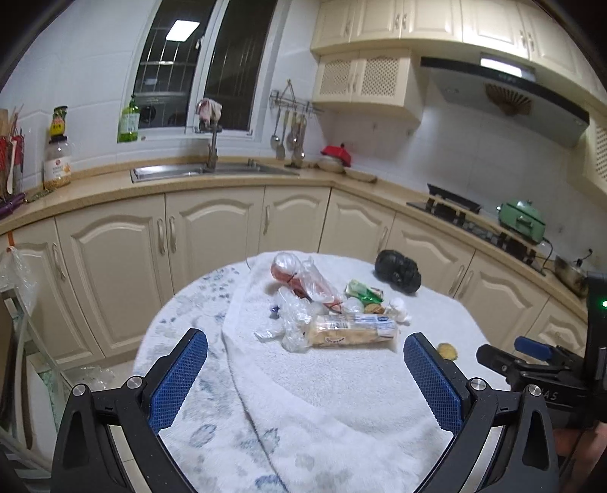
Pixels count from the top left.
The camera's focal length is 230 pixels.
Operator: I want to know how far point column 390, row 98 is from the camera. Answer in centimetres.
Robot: 118.3 centimetres.
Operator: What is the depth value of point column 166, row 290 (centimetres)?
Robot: 98.1 centimetres.
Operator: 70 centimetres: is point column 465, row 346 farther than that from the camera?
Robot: Nope.
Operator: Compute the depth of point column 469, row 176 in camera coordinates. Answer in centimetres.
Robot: 123.4 centimetres.
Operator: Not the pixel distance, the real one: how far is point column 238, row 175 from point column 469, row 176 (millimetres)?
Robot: 1392 millimetres.
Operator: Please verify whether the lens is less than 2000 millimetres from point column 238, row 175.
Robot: Yep.
